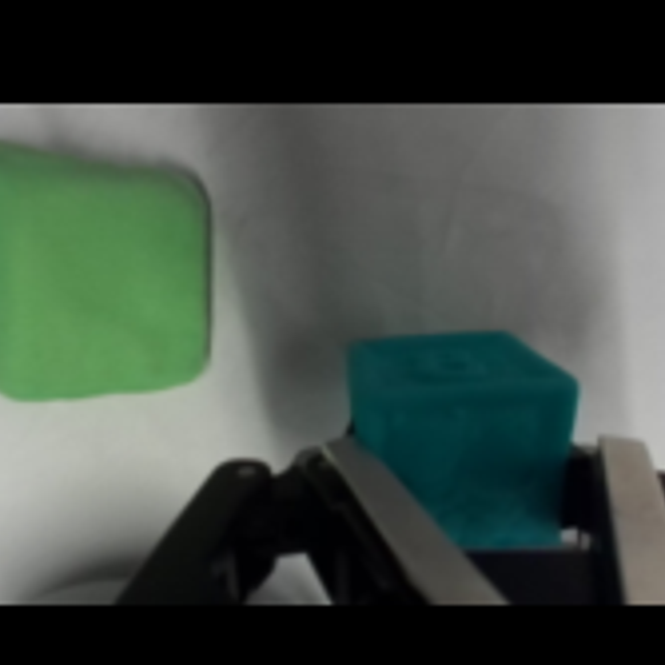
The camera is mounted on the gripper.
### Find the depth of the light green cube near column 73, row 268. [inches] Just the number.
5.7

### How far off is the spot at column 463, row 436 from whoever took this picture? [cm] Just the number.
11.4

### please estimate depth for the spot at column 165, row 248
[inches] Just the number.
6.1

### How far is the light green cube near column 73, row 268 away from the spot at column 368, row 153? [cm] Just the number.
10.3

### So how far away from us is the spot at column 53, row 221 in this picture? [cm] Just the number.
14.1

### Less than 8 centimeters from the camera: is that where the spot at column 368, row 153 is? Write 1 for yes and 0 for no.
0

